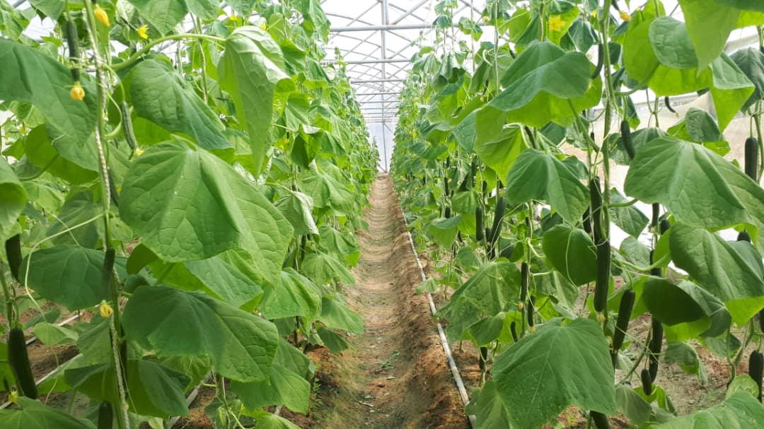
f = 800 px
The straight-line distance between the dark green cucumber located at (x=20, y=362) and the cucumber leaf located at (x=201, y=331) is 273 millimeters.
The straight-line distance between the hanging cucumber located at (x=622, y=321) and the green cucumber located at (x=602, y=275) is 103 millimeters.
The straight-line distance between the surface at (x=156, y=176) and the large green leaf located at (x=200, y=209) is 81 millimeters.
The straight-line distance between the surface at (x=190, y=165) and the surface at (x=688, y=235) is 823 millimeters.
The green cucumber located at (x=602, y=275) appears at a camera distance of 1421 millimeters.
The camera is separated from the dark green cucumber located at (x=20, y=362) by 1189 millimeters.
Measured from the camera, the large green leaf located at (x=200, y=209) is 1077 millimeters away.
